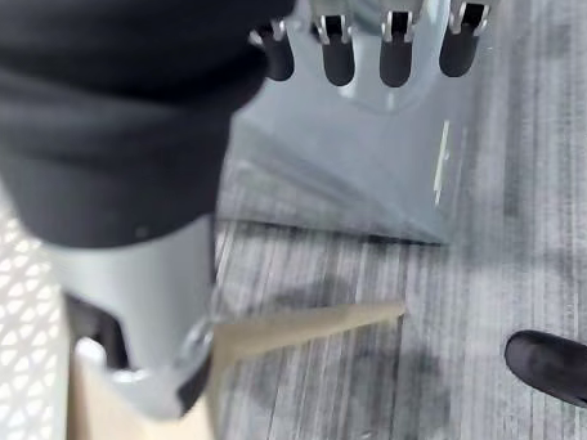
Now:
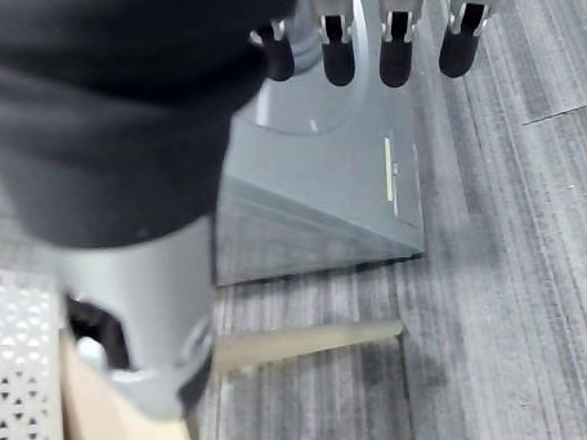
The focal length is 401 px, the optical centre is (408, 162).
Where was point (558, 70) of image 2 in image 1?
on the gripper
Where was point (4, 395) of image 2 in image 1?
out of view
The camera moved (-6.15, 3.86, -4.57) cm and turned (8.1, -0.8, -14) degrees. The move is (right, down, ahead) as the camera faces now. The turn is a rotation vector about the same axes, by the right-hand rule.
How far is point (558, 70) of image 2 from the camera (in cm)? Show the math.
In image 1: it moves with the camera, so can't triangulate
Estimated depth ~ 6.4 cm
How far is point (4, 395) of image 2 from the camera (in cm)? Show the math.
In image 1: out of view, so can't triangulate
Estimated depth ~ 41.3 cm
